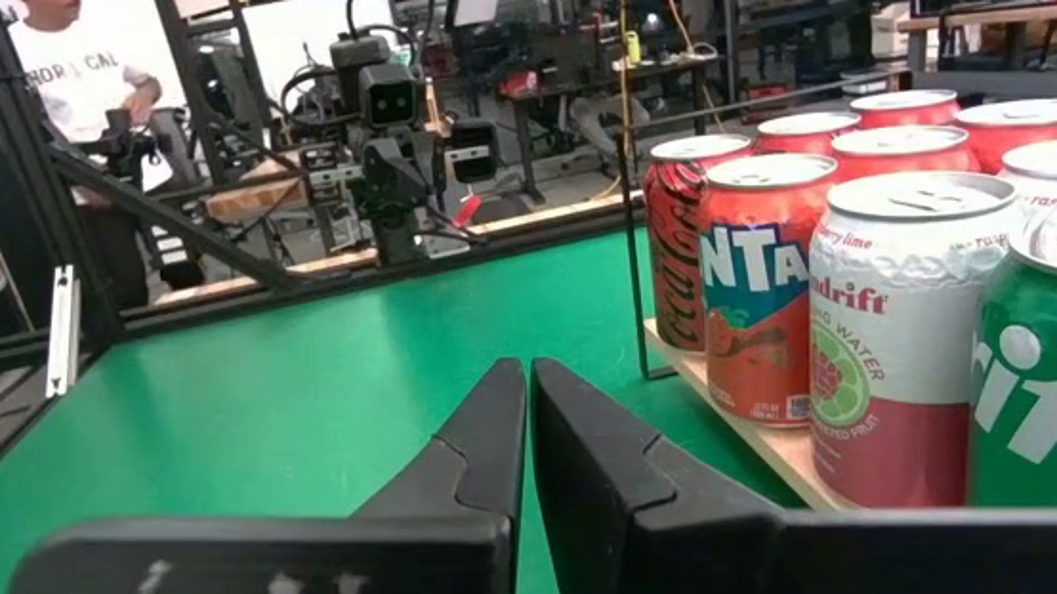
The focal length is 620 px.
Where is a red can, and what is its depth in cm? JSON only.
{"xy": [682, 157], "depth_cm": 33.8}
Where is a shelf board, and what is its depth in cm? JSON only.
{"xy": [779, 444], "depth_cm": 28.4}
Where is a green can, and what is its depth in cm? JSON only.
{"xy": [1029, 444], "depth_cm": 16.0}
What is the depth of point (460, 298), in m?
0.71
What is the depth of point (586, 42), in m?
3.17
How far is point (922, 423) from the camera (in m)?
0.21
